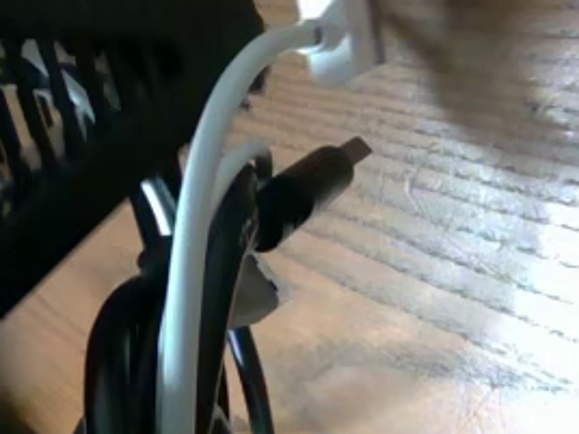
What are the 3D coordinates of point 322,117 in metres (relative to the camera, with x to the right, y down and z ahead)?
(0.008, -0.026, 0.186)

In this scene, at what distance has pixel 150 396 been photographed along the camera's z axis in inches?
3.14

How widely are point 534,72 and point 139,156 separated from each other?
0.085 meters

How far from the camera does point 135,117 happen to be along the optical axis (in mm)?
107

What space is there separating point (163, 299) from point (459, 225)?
104mm

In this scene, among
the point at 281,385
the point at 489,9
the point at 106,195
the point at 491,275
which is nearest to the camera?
the point at 106,195

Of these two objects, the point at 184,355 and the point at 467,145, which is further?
the point at 467,145

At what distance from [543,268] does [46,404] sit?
30.2 cm

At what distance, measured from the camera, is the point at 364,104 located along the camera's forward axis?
0.583 feet

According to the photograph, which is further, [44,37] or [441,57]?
[441,57]

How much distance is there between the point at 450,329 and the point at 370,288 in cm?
2.3

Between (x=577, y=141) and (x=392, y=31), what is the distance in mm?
45

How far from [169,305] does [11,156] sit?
1.23 inches

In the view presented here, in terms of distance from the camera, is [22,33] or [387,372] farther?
[387,372]

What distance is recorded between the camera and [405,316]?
19.6 cm

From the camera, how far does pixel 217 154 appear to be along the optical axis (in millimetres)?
95

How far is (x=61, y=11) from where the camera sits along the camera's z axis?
0.310ft

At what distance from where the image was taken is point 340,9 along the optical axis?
0.526 ft

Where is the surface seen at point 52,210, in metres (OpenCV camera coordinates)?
(-0.033, -0.001, 0.095)

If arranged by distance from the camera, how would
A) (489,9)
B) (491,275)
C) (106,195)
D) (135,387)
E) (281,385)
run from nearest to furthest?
(135,387), (106,195), (489,9), (491,275), (281,385)

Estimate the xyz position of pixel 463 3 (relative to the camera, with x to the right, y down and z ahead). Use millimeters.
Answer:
(34, -44, 154)

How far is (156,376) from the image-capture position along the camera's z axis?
3.20 inches

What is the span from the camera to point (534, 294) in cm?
17.2
